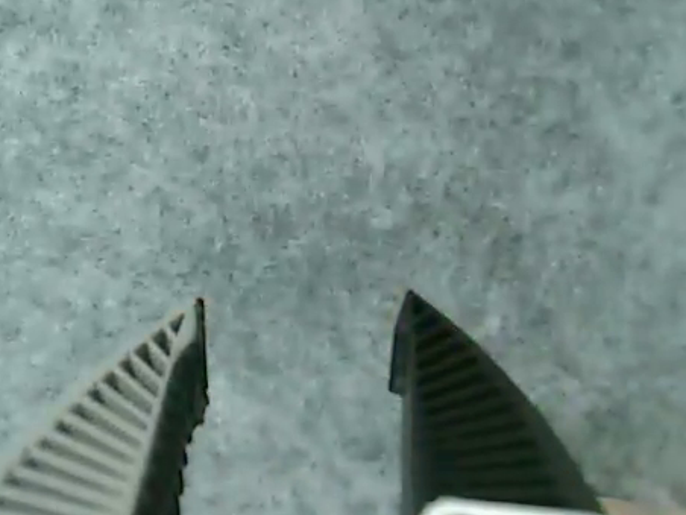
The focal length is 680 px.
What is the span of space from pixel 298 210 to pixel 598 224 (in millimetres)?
71

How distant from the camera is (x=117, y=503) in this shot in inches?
3.20

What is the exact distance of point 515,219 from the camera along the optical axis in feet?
0.538

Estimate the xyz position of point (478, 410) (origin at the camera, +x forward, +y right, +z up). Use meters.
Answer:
(0.100, 0.019, -0.022)

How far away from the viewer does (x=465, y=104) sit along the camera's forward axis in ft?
0.530

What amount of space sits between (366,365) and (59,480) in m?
0.086

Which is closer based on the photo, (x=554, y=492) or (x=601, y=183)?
(x=554, y=492)

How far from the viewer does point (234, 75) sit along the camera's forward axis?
15.3 centimetres

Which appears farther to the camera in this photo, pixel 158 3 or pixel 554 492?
pixel 158 3

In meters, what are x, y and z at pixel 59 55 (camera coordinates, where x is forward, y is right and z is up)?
(0.147, -0.063, 0.045)

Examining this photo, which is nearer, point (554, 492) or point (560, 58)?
point (554, 492)

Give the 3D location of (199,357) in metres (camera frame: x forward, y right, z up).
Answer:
(0.120, -0.025, -0.018)

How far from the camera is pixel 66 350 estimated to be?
0.490 feet

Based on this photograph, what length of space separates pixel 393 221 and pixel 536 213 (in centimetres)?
3.4

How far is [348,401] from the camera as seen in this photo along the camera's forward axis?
160mm

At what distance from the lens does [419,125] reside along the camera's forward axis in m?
0.160

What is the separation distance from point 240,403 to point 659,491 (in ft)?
0.331

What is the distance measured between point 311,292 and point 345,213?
0.065 ft

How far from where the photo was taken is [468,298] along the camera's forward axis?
16.3 cm

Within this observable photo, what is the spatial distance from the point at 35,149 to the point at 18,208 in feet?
0.045

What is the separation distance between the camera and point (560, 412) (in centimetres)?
16.7
